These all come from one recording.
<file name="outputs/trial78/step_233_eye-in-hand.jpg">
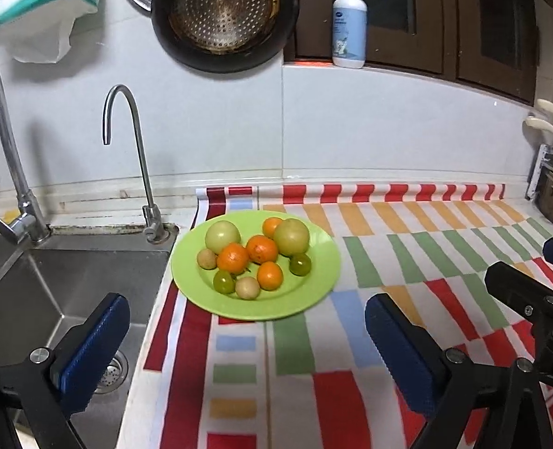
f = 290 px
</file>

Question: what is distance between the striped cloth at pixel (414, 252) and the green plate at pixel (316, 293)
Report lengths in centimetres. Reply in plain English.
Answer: Straight-line distance, the striped cloth at pixel (414, 252) to the green plate at pixel (316, 293): 19.6 cm.

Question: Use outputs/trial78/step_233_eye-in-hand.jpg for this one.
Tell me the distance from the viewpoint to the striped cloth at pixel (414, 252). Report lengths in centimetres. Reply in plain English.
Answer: The distance between the lens and the striped cloth at pixel (414, 252) is 41.1 cm.

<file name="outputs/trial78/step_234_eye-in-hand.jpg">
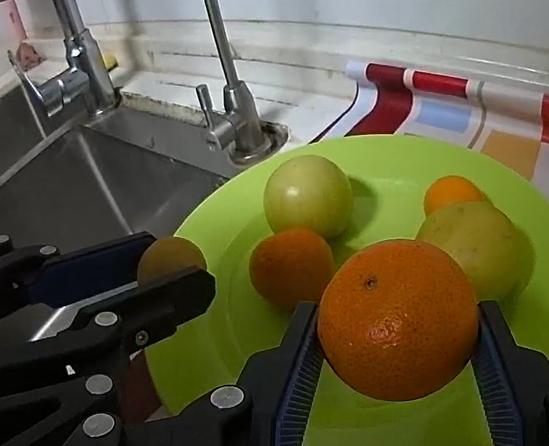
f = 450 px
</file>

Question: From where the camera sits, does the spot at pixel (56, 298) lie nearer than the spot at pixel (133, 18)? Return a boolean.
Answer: True

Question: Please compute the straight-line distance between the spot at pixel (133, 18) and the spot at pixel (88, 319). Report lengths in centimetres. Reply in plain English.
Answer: Measured in 3D, the distance from the spot at pixel (133, 18) to the spot at pixel (88, 319) is 53.1 cm.

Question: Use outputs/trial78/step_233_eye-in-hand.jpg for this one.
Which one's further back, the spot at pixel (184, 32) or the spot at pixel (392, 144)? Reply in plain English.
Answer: Comparing the spot at pixel (392, 144) and the spot at pixel (184, 32), the more distant object is the spot at pixel (392, 144).

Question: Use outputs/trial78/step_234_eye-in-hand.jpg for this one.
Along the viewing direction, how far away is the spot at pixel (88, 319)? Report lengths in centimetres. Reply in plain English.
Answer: Seen from the camera, the spot at pixel (88, 319) lies at a depth of 12.5 cm.

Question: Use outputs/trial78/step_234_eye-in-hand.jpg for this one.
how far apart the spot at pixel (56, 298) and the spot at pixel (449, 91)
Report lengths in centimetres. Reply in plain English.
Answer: The spot at pixel (449, 91) lies at a distance from the spot at pixel (56, 298) of about 27.5 cm.

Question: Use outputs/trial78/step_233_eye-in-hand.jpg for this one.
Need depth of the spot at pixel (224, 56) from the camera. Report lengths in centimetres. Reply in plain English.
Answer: The camera sees the spot at pixel (224, 56) at a depth of 37.2 cm.

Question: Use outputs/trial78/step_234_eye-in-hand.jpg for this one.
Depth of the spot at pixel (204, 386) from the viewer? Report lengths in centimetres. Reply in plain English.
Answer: The spot at pixel (204, 386) is at a depth of 19.3 cm.

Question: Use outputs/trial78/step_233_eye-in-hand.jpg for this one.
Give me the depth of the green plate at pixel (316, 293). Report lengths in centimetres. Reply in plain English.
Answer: The distance between the camera and the green plate at pixel (316, 293) comes out to 31.9 cm.

